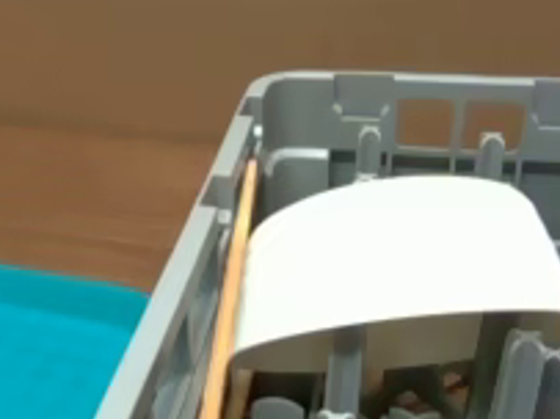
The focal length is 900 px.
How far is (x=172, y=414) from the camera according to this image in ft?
0.912

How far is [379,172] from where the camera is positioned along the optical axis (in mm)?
491

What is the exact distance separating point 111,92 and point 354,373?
0.422m

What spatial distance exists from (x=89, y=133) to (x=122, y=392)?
459mm

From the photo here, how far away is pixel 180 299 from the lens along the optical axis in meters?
0.281

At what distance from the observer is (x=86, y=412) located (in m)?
0.376

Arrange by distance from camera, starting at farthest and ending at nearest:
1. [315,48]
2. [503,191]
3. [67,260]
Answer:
[315,48], [67,260], [503,191]

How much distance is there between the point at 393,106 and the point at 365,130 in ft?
0.059

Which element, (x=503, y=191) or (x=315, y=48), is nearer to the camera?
(x=503, y=191)

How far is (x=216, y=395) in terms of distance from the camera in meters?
0.298

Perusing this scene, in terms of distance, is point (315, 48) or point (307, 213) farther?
point (315, 48)

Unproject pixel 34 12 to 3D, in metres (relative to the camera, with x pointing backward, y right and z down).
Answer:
(-0.647, -0.181, -0.146)

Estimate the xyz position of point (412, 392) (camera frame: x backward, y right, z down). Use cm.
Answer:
(-37.8, 5.2, 7.5)

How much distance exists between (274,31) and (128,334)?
26.6cm

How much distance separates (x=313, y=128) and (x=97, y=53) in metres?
0.235

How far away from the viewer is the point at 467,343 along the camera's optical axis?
35.9cm

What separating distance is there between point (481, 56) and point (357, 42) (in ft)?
0.248

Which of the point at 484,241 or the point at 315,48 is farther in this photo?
the point at 315,48

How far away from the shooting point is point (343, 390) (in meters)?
0.290

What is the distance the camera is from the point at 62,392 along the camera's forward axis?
0.387 m

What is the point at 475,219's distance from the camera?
11.56 inches

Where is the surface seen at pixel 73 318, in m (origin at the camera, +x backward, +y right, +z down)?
(-0.442, -0.105, 0.055)

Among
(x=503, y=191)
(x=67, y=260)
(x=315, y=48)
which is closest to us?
(x=503, y=191)
